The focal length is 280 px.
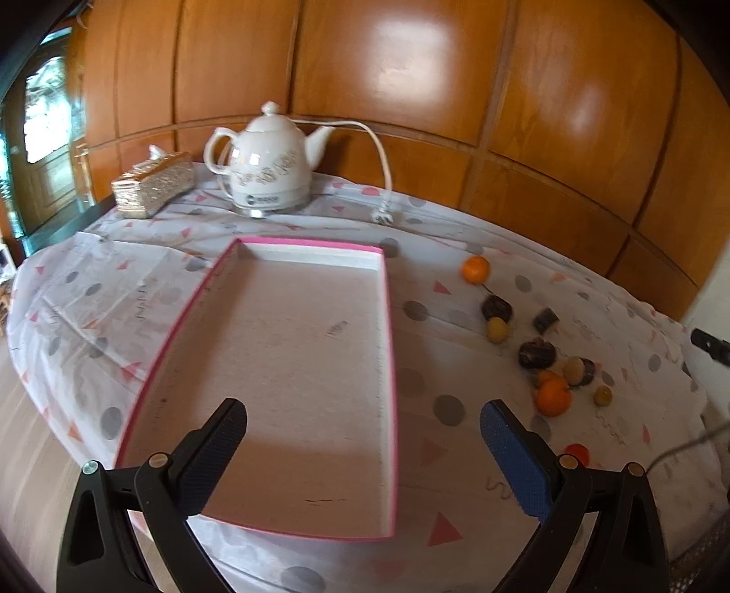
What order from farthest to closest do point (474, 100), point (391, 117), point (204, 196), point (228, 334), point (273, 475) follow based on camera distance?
1. point (204, 196)
2. point (391, 117)
3. point (474, 100)
4. point (228, 334)
5. point (273, 475)

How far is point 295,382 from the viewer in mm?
219

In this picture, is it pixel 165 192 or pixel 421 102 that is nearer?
pixel 421 102

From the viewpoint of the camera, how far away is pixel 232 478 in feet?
0.506

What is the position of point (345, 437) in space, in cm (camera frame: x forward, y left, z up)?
(19.1, 1.3, -8.7)

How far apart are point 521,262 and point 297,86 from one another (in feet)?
1.740

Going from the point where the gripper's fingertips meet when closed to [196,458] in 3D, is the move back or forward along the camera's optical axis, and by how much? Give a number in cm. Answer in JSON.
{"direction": "back", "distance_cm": 6.5}

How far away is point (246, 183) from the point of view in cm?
38.8

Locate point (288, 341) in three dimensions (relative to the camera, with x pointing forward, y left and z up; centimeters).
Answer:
(24.8, 6.7, -2.2)

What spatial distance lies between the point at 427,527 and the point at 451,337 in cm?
18.9

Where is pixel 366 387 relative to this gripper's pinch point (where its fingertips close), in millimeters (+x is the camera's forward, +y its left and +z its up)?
(94, -3, -22)

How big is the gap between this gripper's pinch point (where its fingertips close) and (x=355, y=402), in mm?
89

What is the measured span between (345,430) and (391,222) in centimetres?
34.2

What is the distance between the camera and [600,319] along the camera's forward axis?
13.65 inches

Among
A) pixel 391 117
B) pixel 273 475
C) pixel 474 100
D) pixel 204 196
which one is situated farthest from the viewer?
pixel 204 196

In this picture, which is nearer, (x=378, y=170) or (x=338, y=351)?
(x=338, y=351)

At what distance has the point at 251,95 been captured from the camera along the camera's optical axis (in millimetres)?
426

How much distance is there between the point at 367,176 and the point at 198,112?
48.2 cm

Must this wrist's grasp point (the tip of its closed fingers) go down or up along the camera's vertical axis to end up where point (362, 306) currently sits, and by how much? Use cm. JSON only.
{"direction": "up", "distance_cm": 4.6}

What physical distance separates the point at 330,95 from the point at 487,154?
0.312 metres

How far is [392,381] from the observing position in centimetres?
19.8

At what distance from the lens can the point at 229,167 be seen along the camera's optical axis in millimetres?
398

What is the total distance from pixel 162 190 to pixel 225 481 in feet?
1.851

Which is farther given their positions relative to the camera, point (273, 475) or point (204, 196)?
point (204, 196)

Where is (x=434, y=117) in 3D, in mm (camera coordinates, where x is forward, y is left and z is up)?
(389, -127, 354)

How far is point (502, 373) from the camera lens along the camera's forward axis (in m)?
0.260

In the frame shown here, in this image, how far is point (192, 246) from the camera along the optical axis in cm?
34.3
